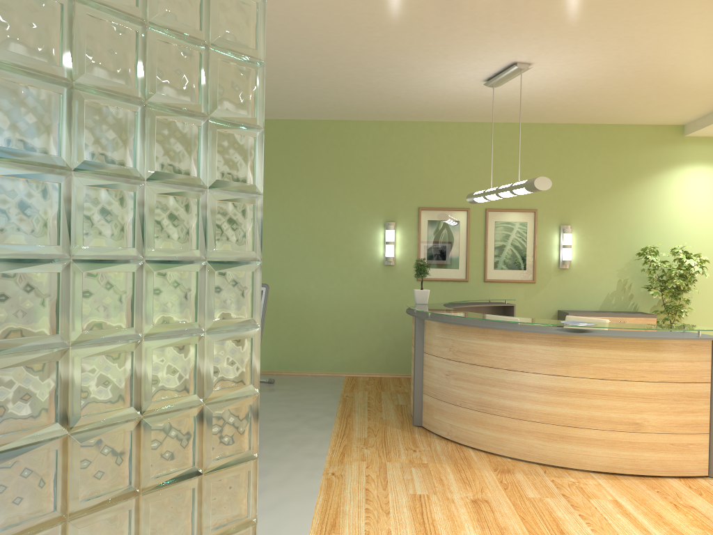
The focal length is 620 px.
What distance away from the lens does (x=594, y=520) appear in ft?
12.7

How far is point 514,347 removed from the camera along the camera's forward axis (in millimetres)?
5023

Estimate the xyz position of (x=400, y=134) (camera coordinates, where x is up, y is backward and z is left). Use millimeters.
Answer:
(1805, -8405, -592)

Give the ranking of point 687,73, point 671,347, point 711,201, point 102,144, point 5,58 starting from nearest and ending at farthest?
point 5,58, point 102,144, point 671,347, point 687,73, point 711,201

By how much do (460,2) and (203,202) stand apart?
3512 millimetres

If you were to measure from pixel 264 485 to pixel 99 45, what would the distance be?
11.7 feet

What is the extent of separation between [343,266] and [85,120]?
7.03 metres

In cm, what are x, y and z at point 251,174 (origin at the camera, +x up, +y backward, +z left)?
(28, -184, 31)

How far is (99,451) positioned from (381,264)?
7026mm

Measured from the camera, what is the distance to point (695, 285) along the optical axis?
27.4 ft

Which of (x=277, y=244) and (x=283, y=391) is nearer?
(x=283, y=391)

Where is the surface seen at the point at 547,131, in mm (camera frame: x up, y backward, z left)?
(1842, -8355, -2586)

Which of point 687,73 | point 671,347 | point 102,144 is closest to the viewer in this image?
point 102,144

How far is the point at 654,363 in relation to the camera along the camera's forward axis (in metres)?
4.66

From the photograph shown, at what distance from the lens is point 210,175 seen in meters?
1.73

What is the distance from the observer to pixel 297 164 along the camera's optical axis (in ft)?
27.7

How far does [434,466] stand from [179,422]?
354cm

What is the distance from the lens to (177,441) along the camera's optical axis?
5.47 feet

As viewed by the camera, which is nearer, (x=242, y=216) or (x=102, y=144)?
(x=102, y=144)

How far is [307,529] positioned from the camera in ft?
12.0

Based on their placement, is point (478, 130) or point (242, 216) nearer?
point (242, 216)

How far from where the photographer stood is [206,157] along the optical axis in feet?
5.63

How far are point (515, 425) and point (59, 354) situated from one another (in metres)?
4.27
